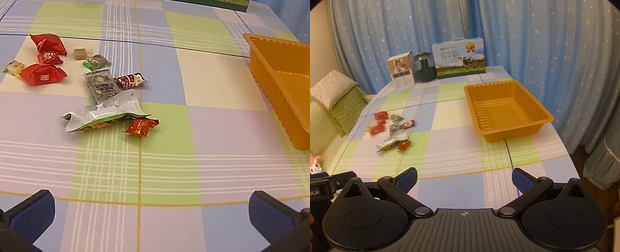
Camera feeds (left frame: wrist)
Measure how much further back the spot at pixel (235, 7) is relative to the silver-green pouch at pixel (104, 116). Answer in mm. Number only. 418
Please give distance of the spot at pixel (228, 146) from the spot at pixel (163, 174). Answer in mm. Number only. 110
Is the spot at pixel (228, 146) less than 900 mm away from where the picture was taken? Yes.
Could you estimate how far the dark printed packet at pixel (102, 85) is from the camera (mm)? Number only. 427
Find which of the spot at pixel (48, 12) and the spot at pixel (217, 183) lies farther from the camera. spot at pixel (48, 12)
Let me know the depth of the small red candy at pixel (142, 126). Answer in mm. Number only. 384
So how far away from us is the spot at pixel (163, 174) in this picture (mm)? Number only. 359
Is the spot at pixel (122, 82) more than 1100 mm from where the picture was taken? No.
